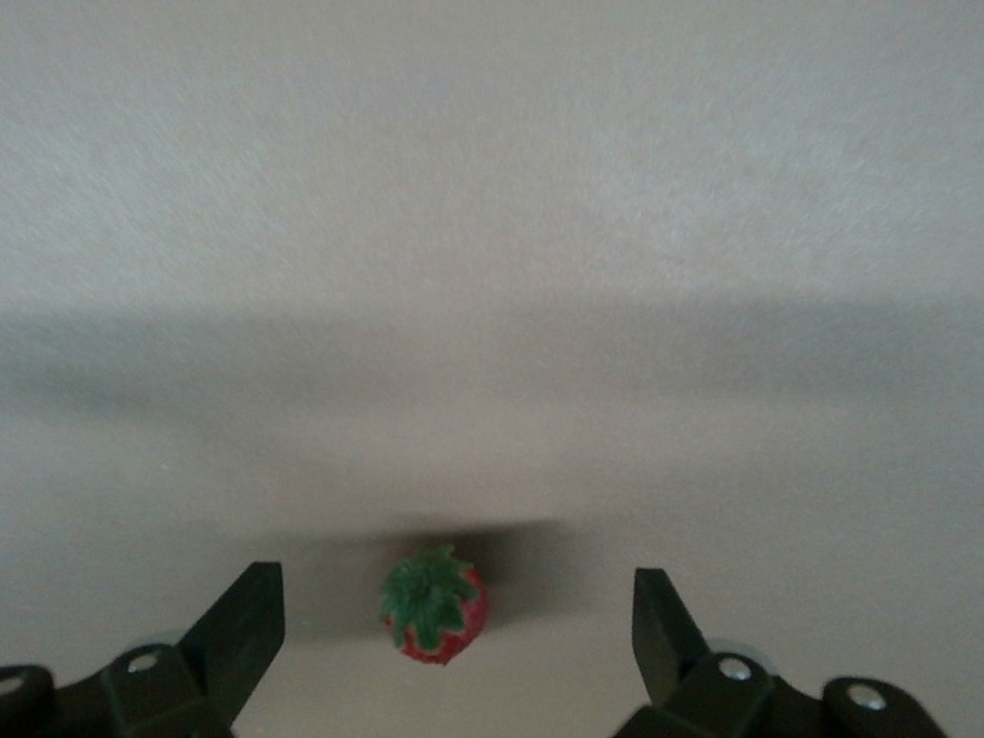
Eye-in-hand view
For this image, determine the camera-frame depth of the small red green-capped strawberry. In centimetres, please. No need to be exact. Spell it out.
Seventeen centimetres
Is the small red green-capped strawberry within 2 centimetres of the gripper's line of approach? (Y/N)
Y
